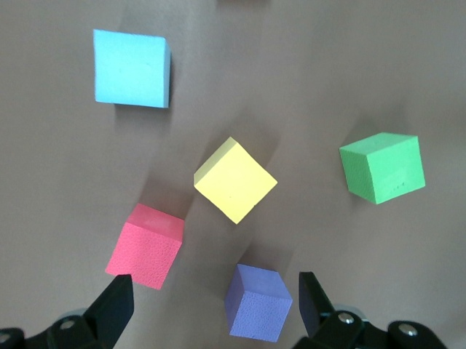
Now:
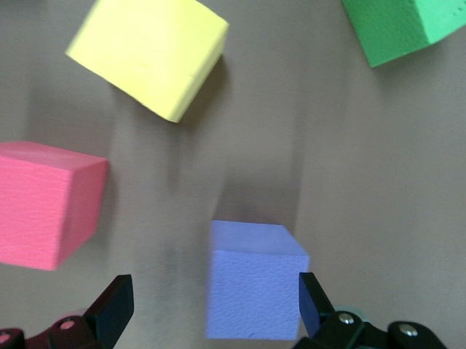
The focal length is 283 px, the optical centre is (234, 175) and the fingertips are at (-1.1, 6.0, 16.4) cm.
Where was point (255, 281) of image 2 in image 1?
[262, 309]
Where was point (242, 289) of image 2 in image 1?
[254, 312]
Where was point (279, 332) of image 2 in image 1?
[268, 337]
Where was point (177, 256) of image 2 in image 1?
[212, 281]
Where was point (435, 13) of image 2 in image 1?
[382, 190]
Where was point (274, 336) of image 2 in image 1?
[265, 338]
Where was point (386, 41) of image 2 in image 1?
[358, 186]
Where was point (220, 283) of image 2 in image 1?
[243, 307]
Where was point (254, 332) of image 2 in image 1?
[255, 335]
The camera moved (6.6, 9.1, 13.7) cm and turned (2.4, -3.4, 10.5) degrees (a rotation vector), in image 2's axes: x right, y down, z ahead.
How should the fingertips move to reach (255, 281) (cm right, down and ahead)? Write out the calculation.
In image 1: (262, 309)
Lens distortion: small
With the camera's turn undone = (262, 309) rotated by (-2.4, 3.4, -10.5) degrees = (306, 316)
Parallax in x = 306 - 255 = 51 px
Pixels from centre = 306 - 234 = 72 px
Depth = (focal length · move right - pixels from centre · move ahead) / parallax = (283 · 6.6 - 72 · 13.7) / 51 = (1867.8 - 986.4) / 51 = 881.4 / 51 = 17.3 cm
Right of the camera = (x - centre x) · depth / focal length = (255 - 234) · 17.3 / 283 = 1.3 cm
Down from the camera = (y - centre y) · depth / focal length = (281 - 175) · 17.3 / 283 = 6.5 cm
From the fingertips = (right, down, depth) - fingertips = (1.3, 6.5, 17.3) - (-1.1, 6.0, 16.4) = (2.4, 0.5, 0.9) cm
Between the fingers? maybe
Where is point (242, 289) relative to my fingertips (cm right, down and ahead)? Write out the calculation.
In image 1: (254, 312)
Lens distortion: small
With the camera's turn undone = (254, 312) rotated by (-2.4, 3.4, -10.5) degrees = (298, 320)
Parallax in x = 298 - 242 = 56 px
Pixels from centre = 298 - 234 = 64 px
Depth = (focal length · move right - pixels from centre · move ahead) / parallax = (283 · 6.6 - 64 · 13.7) / 56 = (1867.8 - 876.8) / 56 = 991 / 56 = 17.7 cm
Right of the camera = (x - centre x) · depth / focal length = (242 - 234) · 17.7 / 283 = 0.5 cm
Down from the camera = (y - centre y) · depth / focal length = (289 - 175) · 17.7 / 283 = 7.1 cm
From the fingertips = (right, down, depth) - fingertips = (0.5, 7.1, 17.7) - (-1.1, 6.0, 16.4) = (1.6, 1.1, 1.3) cm
Between the fingers? maybe
